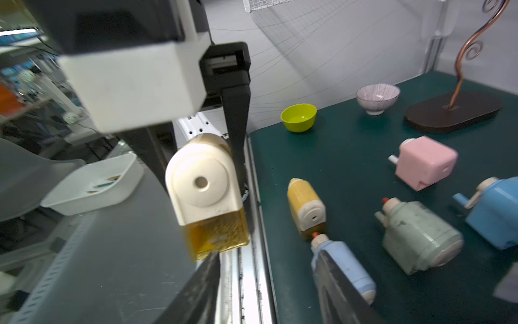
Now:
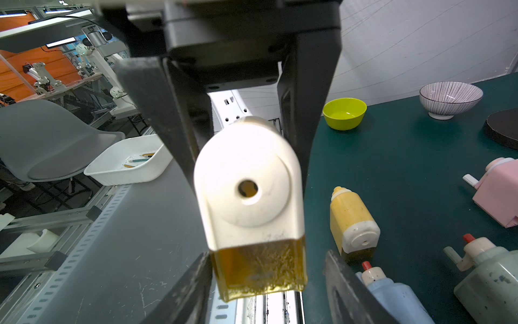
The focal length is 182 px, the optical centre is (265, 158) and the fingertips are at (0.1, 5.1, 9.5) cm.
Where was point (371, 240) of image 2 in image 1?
[318, 215]
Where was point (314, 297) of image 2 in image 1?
[282, 273]
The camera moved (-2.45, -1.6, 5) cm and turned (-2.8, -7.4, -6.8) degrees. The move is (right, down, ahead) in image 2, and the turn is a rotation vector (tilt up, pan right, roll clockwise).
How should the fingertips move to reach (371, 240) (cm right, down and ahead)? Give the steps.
Same point in image 1: (318, 215)
Lens distortion: small
With the camera's turn undone = (318, 215) rotated by (2.8, 7.4, 6.8) degrees = (337, 215)
Parallax in x = 337 − 371 = -34 px
Pixels from centre = 337 − 265 = 72 px
Depth = (focal length × move right − pixels from centre × move ahead) ÷ parallax = (182 × (-2.45) − 72 × 5) ÷ (-34) = (-445.9 − 360) ÷ (-34) = -805.9 ÷ (-34) = 23.7 cm
Right of the camera ≈ 13.7 cm
Down from the camera ≈ 10.0 cm
Offset = (right, down, depth) − fingertips = (13.7, 10.0, 23.7) − (0.1, 5.1, 9.5) = (13.6, 4.9, 14.2) cm
Between the fingers? no
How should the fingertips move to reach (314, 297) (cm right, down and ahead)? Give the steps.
Same point in image 1: (282, 273)
Lens distortion: small
With the camera's turn undone = (282, 273) rotated by (2.8, 7.4, 6.8) degrees = (292, 265)
Parallax in y = 265 − 297 = -32 px
Pixels from centre = 265 − 158 = 107 px
Depth = (focal length × move down − pixels from centre × move ahead) ÷ parallax = (182 × (-1.6) − 107 × 5) ÷ (-32) = (-291.2 − 535) ÷ (-32) = -826.2 ÷ (-32) = 25.8 cm
Right of the camera ≈ 6.8 cm
Down from the camera ≈ 18.4 cm
Offset = (right, down, depth) − fingertips = (6.8, 18.4, 25.8) − (0.1, 5.1, 9.5) = (6.7, 13.3, 16.3) cm
Between the fingers? no
